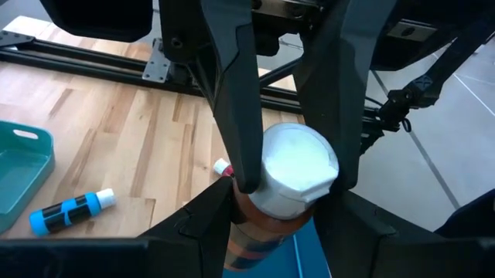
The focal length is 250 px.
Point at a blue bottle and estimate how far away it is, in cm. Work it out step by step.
Location: (69, 210)
Opposite edges: (68, 199), (76, 223)
Span in pixels = sqrt((76 - 68)^2 + (223 - 199)^2) = 25 px
Physical span ≈ 3.6 cm
Distance from the camera = focal length * physical span / span in pixels = 250 * 3.6 / 25 = 36.0 cm
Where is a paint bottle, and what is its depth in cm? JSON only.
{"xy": [298, 165], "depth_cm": 7.7}
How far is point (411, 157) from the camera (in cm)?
219.0
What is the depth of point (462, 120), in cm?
278.5
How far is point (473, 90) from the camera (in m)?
3.327
